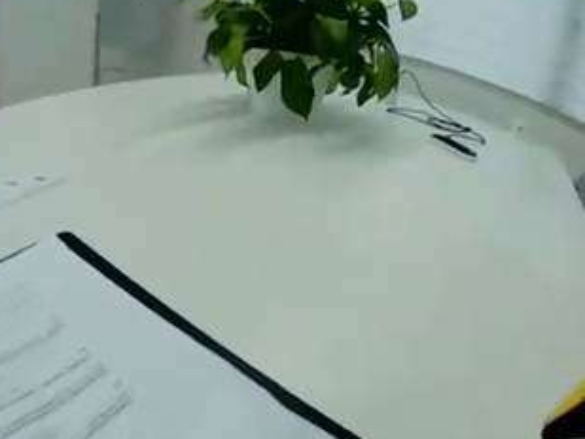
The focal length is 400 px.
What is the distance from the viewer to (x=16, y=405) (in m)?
0.135

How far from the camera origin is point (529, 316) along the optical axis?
28.2cm

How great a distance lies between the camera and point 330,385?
7.58 inches

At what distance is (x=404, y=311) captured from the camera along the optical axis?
0.261 m

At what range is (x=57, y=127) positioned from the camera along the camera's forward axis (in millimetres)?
575

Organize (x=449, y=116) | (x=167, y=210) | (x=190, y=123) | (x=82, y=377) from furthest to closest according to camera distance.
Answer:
(x=449, y=116)
(x=190, y=123)
(x=167, y=210)
(x=82, y=377)

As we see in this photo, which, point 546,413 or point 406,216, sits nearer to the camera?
point 546,413

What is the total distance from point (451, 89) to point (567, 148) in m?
0.713

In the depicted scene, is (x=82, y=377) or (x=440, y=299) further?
(x=440, y=299)

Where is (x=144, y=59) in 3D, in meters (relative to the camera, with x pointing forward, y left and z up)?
(2.904, 1.152, 1.345)

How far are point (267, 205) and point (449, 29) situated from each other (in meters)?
2.075

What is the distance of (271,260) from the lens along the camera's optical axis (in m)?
0.291

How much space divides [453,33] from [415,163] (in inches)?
69.48

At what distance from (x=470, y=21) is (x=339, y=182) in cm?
197.1

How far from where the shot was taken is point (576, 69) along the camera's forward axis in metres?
1.609

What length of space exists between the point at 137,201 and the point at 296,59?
14.96 inches

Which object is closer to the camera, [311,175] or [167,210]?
[167,210]

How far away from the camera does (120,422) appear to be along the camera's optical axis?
14.1 cm

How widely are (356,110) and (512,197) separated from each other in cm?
48.8

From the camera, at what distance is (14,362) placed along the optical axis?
0.514 feet

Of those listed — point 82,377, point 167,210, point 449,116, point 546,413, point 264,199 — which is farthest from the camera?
point 449,116

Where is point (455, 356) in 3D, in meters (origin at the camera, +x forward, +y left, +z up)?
(0.226, -0.104, -0.082)

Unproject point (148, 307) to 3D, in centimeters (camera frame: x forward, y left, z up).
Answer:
(22.3, 8.6, -5.0)
